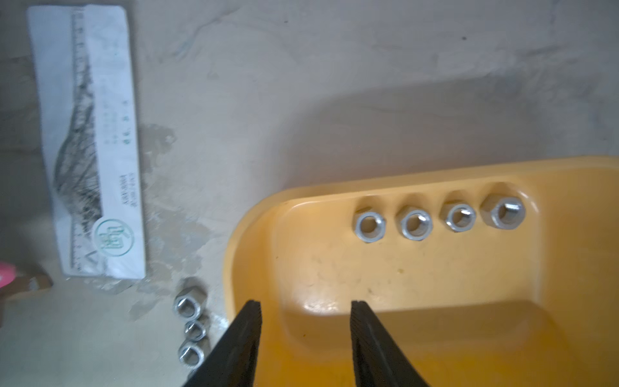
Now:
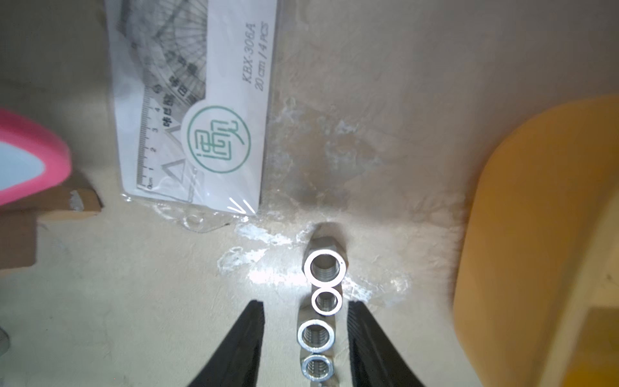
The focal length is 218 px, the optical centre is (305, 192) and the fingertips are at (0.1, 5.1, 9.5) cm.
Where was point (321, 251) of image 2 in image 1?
[183, 297]
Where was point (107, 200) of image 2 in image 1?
[55, 280]
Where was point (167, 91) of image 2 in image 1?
[84, 213]
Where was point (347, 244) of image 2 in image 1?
[207, 289]
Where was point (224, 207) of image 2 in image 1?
[124, 276]
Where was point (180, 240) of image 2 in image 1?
[103, 301]
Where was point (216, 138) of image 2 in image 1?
[112, 237]
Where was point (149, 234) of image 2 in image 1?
[83, 299]
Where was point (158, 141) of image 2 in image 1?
[81, 241]
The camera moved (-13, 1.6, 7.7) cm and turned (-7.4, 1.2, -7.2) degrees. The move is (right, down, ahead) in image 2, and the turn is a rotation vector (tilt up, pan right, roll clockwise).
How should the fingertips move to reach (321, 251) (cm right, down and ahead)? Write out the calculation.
In image 1: (183, 297)
Lens distortion: small
With the camera's turn undone = (183, 297) rotated by (7.4, -1.2, 7.2) degrees = (173, 250)
Parallax in x = 173 - 321 = -148 px
Pixels from centre = 173 - 305 = -132 px
Depth = (focal length * move right - pixels from centre * move ahead) / parallax = (218 * (-13) - (-132) * 7.7) / (-148) = (-2834 - (-1016.4)) / (-148) = -1817.6 / (-148) = 12.3 cm
Right of the camera ~ 0.9 cm
Down from the camera ~ 3.1 cm
From the fingertips = (right, down, depth) - fingertips = (0.9, 3.1, 12.3) - (0.1, 5.1, 9.5) = (0.8, -2.0, 2.8) cm
Is that point where the fingertips would close? no
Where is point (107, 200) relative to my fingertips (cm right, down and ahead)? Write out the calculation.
In image 1: (55, 280)
Lens distortion: small
With the camera's turn undone = (55, 280) rotated by (7.4, -1.2, 7.2) degrees = (46, 219)
Parallax in x = 46 - 107 = -61 px
Pixels from centre = 46 - 305 = -259 px
Depth = (focal length * move right - pixels from centre * move ahead) / parallax = (218 * (-13) - (-259) * 7.7) / (-61) = (-2834 - (-1994.3)) / (-61) = -839.7 / (-61) = 13.8 cm
Right of the camera = (x - centre x) * depth / focal length = (107 - 305) * 13.8 / 218 = -12.5 cm
Down from the camera = (y - centre y) * depth / focal length = (200 - 192) * 13.8 / 218 = 0.5 cm
From the fingertips = (right, down, depth) - fingertips = (-12.5, 0.5, 13.8) - (0.1, 5.1, 9.5) = (-12.6, -4.6, 4.3) cm
Is that point where the fingertips would close? no
